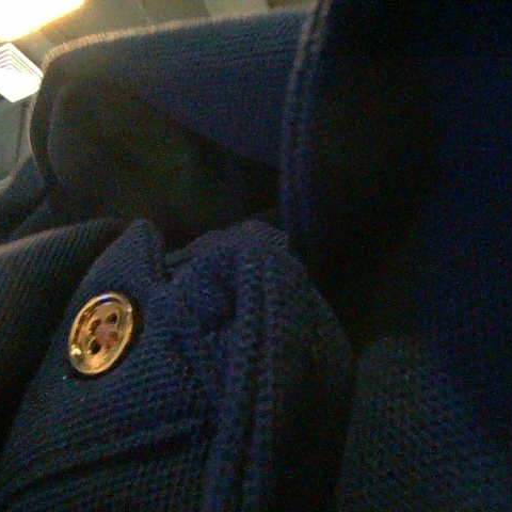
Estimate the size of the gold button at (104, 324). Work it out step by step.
True span ~ 1.3 cm
Opposite edges: (80, 373), (120, 294)
Span in pixels = sqrt((120 - 80)**2 + (373 - 294)**2) = 89 px
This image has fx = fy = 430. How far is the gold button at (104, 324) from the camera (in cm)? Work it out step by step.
Depth = focal length * true span / span in pixels = 430 * 1.3 / 89 = 6.3 cm
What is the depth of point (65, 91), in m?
0.082
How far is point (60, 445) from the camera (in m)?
0.060
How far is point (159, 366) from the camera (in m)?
0.061
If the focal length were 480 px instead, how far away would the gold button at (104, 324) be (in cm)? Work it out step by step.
Depth = focal length * true span / span in pixels = 480 * 1.3 / 89 = 7.0 cm
